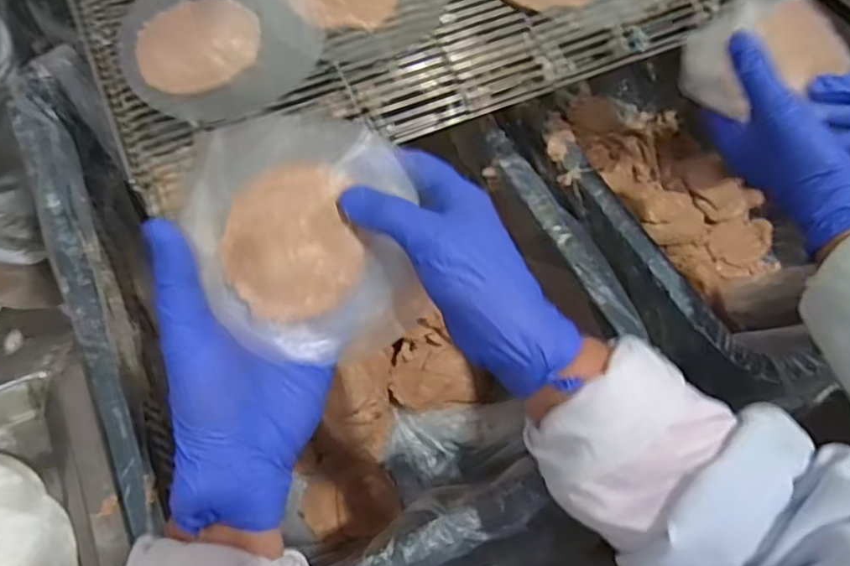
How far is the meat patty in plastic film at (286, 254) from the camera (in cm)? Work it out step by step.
Endpoints: (300, 114), (300, 363)
Real size ≈ 12.8 cm
Size in pixels = 363 - 114 = 249 px
Focal length ≈ 670 px
Distance = focal length · real size / size in pixels = 670 · 12.8 / 249 = 34.4 cm
